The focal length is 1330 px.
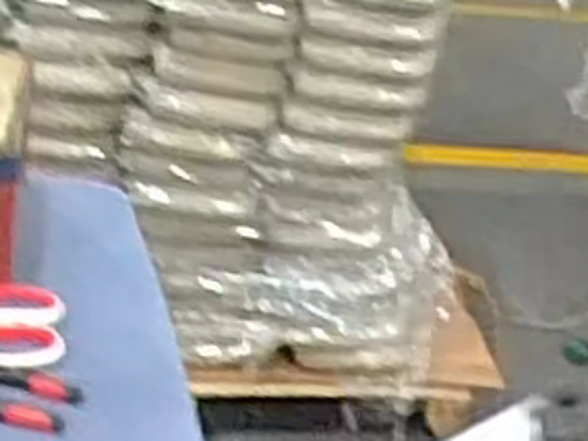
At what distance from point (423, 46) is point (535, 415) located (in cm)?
162.7

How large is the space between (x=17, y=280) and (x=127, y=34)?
936mm

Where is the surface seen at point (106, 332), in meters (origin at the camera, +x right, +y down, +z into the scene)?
(-0.146, 0.087, 1.030)

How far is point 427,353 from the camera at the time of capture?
7.341 feet

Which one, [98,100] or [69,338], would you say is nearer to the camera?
[69,338]

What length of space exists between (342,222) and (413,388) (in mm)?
345

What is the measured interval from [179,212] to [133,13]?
31.9 centimetres

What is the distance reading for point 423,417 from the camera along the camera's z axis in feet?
7.418

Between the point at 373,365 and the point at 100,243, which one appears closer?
the point at 100,243

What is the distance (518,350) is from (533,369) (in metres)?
0.049

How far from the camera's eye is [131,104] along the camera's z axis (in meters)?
1.971

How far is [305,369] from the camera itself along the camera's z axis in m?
2.233

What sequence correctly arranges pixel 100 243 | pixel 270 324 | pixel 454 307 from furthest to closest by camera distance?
pixel 454 307, pixel 270 324, pixel 100 243

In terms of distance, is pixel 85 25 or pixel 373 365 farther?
pixel 373 365

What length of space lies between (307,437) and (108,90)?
702mm

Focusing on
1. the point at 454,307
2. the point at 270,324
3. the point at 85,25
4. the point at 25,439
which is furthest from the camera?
the point at 454,307

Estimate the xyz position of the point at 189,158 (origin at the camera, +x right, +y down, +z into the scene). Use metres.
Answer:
(-0.157, -0.093, 1.990)

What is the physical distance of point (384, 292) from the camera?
2162 mm

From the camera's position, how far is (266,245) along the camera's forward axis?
2.090m

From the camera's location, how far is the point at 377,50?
1.943 m

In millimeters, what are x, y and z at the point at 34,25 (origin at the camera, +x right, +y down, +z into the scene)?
(-382, -286, 1945)

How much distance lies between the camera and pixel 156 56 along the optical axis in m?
1.946

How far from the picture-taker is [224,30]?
75.82 inches
